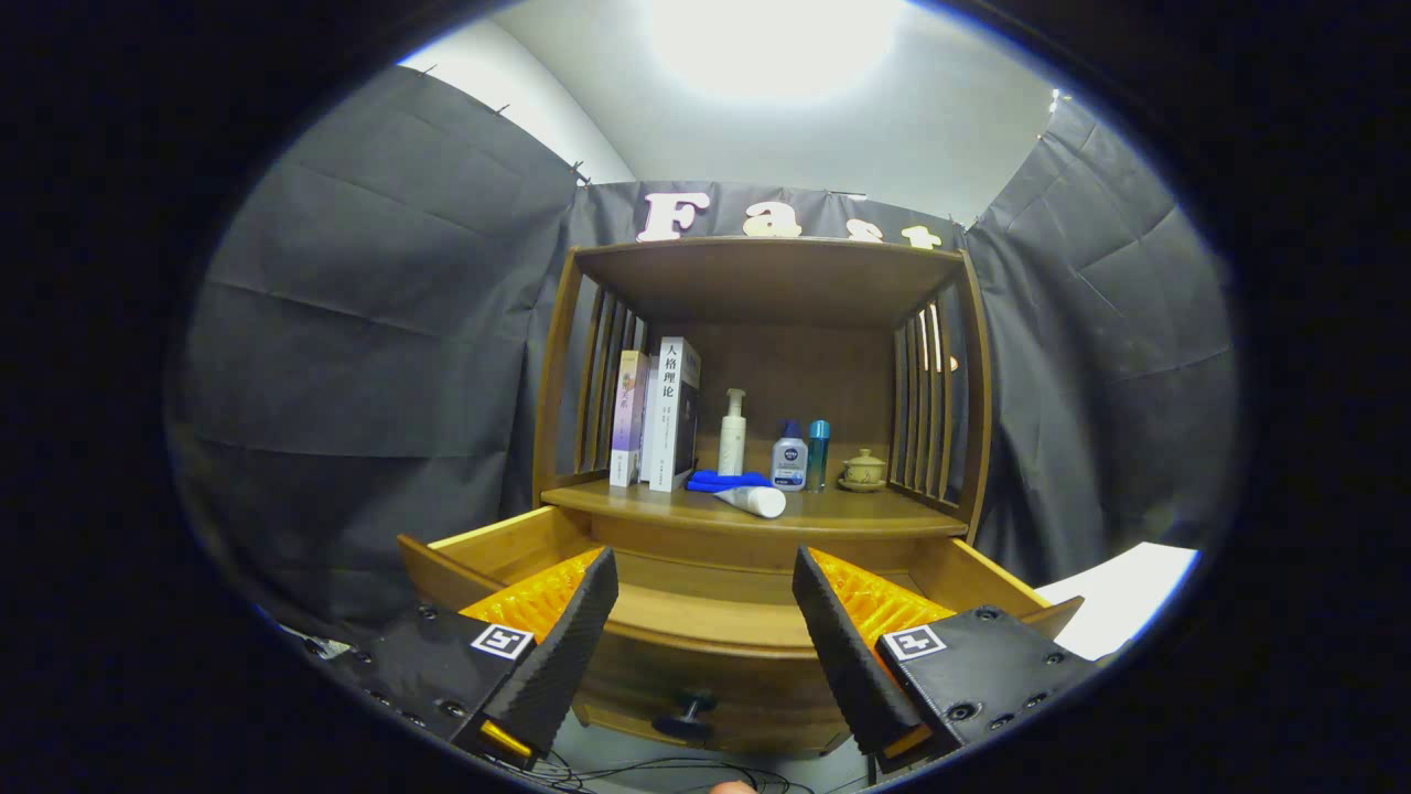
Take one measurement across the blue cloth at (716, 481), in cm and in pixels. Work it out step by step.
Actual size ≈ 13.0 cm
Edge pixels: (688, 481), (768, 481)
Size in the image = 768 - 688 = 80 px
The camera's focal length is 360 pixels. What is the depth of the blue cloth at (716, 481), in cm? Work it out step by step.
Distance = focal length * actual size / size in the image = 360 * 13.0 / 80 = 58.5 cm
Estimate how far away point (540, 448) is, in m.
0.43
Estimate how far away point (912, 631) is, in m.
0.07
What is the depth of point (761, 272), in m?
0.51
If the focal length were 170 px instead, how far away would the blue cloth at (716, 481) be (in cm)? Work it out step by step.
Distance = focal length * actual size / size in the image = 170 * 13.0 / 80 = 27.6 cm
